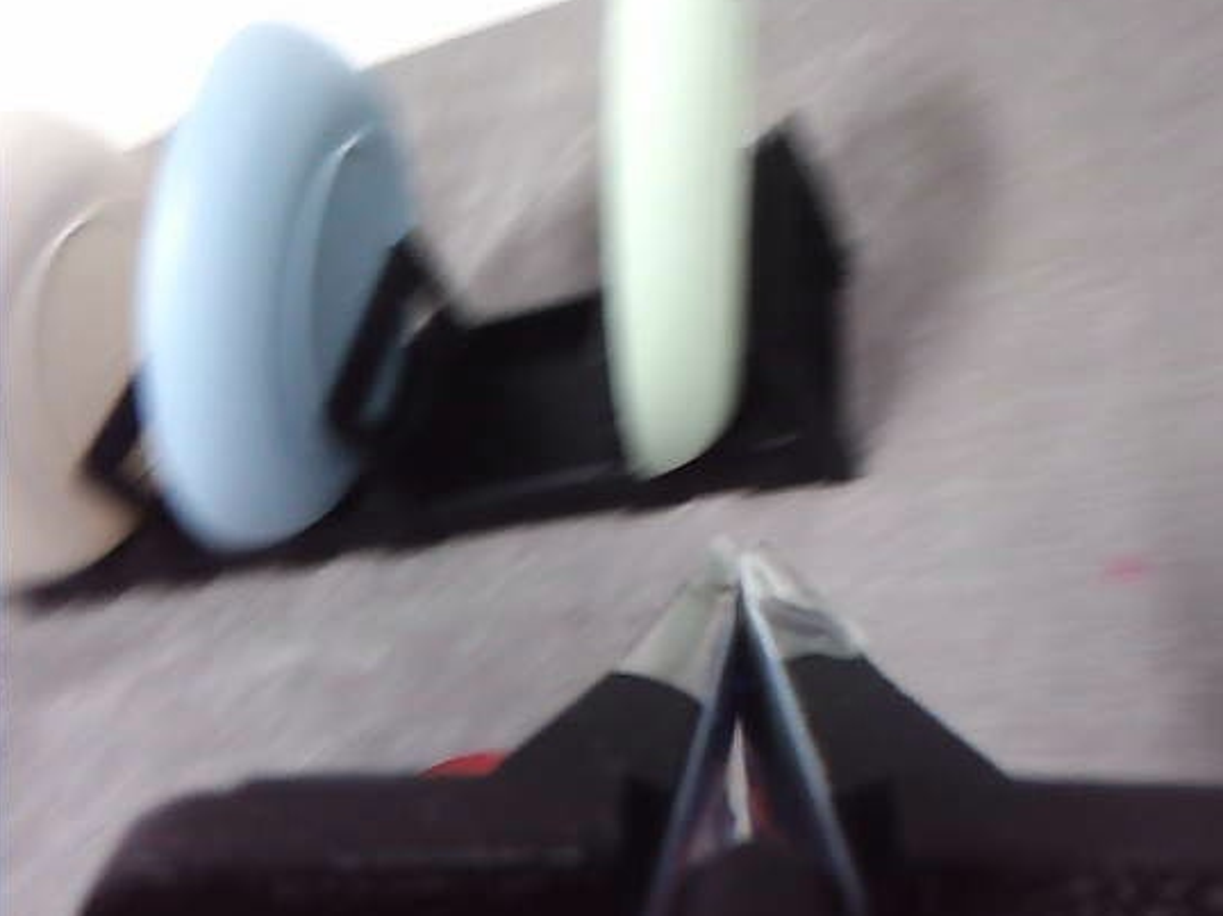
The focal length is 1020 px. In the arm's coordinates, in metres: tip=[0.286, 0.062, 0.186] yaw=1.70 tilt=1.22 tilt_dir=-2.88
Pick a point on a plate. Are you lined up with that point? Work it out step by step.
Plate: at (280, 201)
Going straight down, the gripper lands: below the picture
Gap right in the picture ≈ -0.154 m
Gap up in the picture ≈ 0.186 m
Picture right, in the arm's axes = (cos(yaw), sin(yaw)) = (cos(1.70), sin(1.70)) = (-0.129, 0.992)
Picture up, in the arm's axes = (-sin(yaw), cos(yaw)) = (-0.992, -0.129)
Move = gap right · picture right + gap up · picture up = -0.154 · (-0.129, 0.992) + 0.186 · (-0.992, -0.129) = (-0.165, -0.177) m
New position = tip + move = (0.286, 0.062) + (-0.165, -0.177) = (0.121, -0.115) m
Length of the move = √((-0.165)² + (-0.177)²) = 0.242 m
Lined up (within 0.02 m)? 0.242 ≥ 0.02, so no
